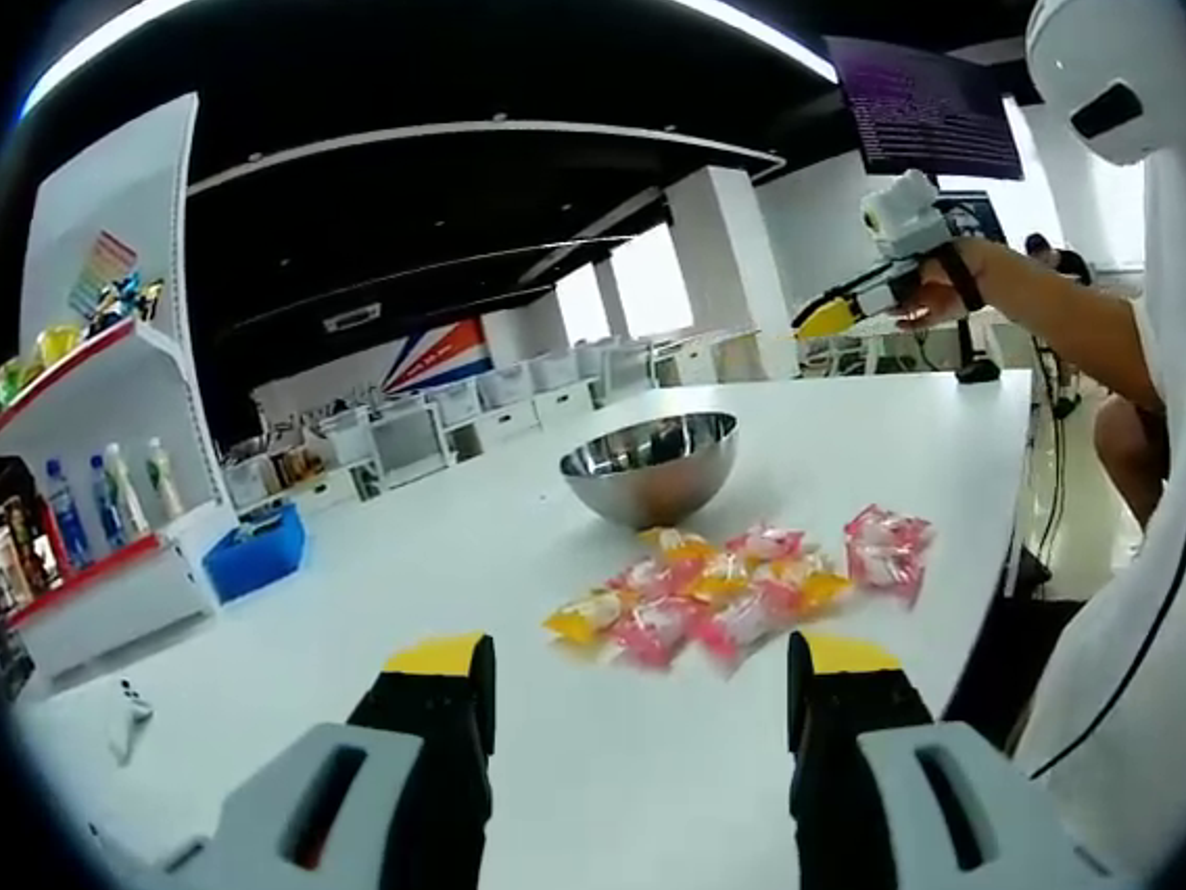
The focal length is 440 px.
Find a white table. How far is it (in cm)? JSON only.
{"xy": [370, 586], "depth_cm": 47.5}
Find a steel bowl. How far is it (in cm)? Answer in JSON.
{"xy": [652, 469], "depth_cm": 38.5}
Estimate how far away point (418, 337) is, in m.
5.733
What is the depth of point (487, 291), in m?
5.752
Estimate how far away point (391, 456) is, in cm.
217.2
